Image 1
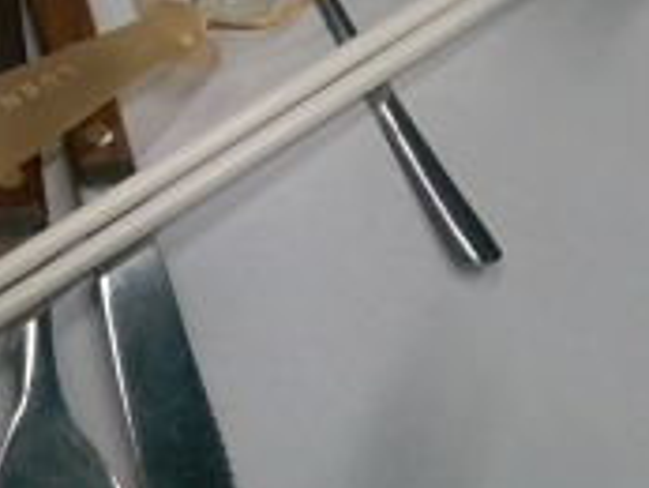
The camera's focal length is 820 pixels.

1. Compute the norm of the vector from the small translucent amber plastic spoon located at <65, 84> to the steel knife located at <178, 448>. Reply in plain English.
Approximately 3.0 inches.
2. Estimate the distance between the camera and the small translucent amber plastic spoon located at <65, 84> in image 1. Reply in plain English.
Around 6.3 inches.
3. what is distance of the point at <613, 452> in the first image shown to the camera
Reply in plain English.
The camera is 6.4 inches from the point at <613, 452> in the first image shown.
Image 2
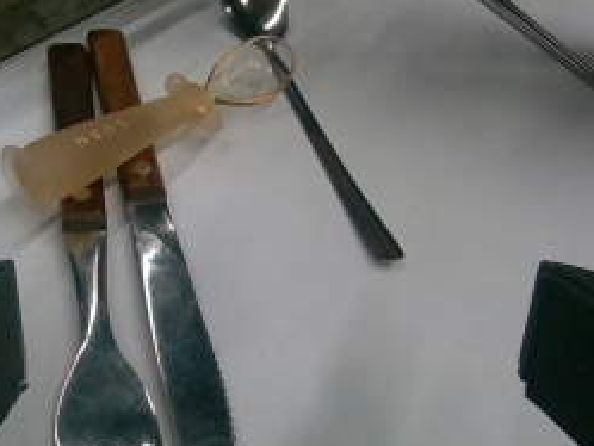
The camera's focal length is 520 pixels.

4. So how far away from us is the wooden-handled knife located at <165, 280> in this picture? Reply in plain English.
Roughly 5.7 inches from the viewpoint.
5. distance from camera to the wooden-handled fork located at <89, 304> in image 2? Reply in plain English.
5.3 inches.
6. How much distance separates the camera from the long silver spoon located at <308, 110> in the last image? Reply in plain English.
8.8 inches or so.
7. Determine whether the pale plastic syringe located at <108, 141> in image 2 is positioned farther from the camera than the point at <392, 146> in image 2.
nope
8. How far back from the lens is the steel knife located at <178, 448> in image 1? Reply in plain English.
5.5 inches or so.
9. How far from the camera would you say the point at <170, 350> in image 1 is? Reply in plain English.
Depth: 5.9 inches.
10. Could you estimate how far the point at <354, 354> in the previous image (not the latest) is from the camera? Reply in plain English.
Depth: 6.4 inches.
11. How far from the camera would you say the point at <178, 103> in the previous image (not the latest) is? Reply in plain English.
Close to 7.7 inches.
